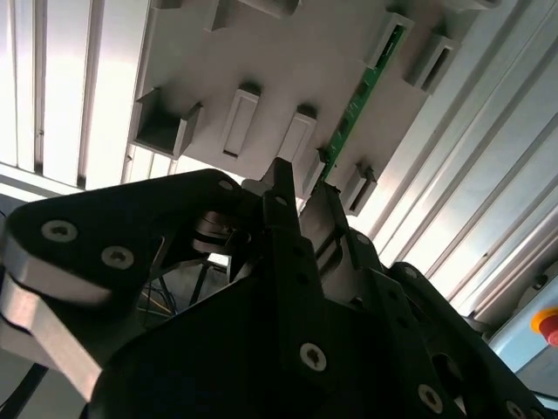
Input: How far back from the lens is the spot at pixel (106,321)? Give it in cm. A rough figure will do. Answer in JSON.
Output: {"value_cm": 7}
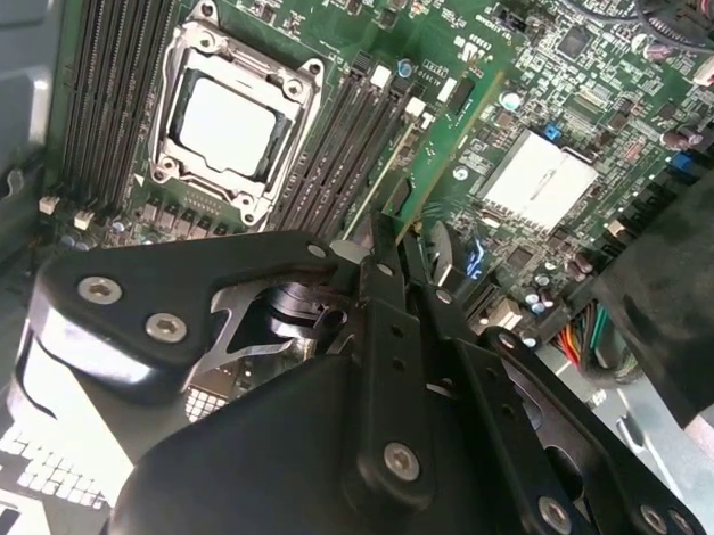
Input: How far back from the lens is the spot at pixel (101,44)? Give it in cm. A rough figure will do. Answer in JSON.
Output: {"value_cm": 22}
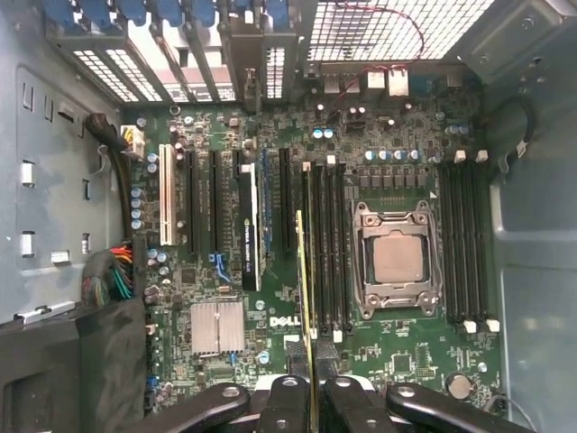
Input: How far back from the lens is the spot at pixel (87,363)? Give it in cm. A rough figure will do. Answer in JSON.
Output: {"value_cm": 20}
